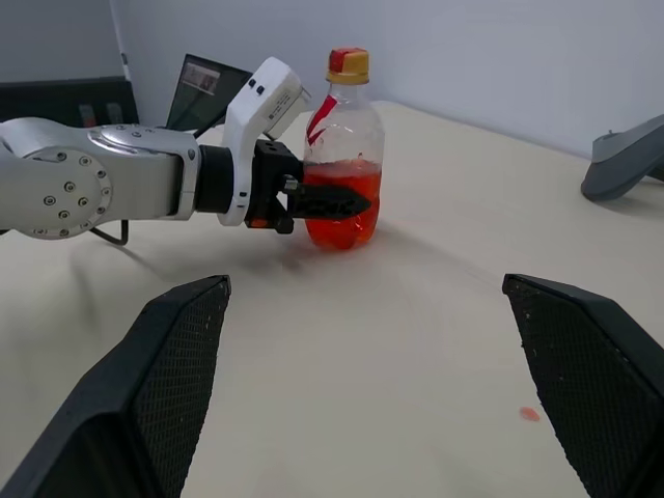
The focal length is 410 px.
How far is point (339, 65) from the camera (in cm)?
29.1
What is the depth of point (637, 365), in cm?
6.2
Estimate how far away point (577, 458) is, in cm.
7.4
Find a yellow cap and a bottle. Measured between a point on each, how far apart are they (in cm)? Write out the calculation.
Yellow cap: pixel (349, 62), depth ~ 28.8 cm
Bottle: pixel (344, 140), depth ~ 30.9 cm
Difference in the image plane ~ 5.0 cm
Depth difference = 30.9 - 28.8 = 2.1 cm
Distance = sqrt(difference in the image plane**2 + depth difference**2) = sqrt(5.0**2 + 2.1**2) = 5.4 cm
